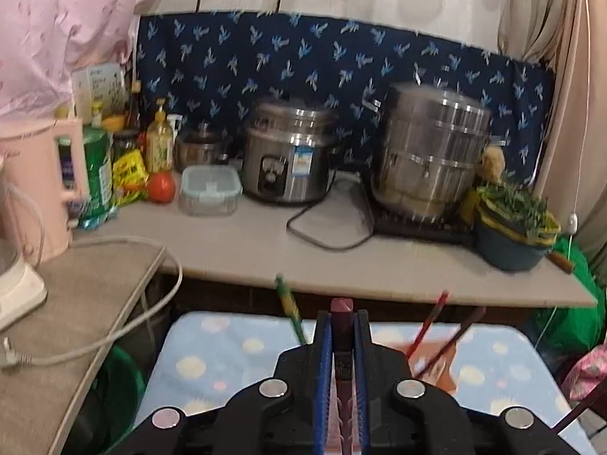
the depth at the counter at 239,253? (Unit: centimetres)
~69.3 centimetres
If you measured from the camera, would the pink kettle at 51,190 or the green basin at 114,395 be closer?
the pink kettle
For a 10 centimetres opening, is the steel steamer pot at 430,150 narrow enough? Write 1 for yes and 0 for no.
0
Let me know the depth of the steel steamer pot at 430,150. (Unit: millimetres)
~773 millimetres
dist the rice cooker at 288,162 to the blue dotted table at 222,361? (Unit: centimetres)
~51.1 centimetres
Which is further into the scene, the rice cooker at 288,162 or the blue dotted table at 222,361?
the rice cooker
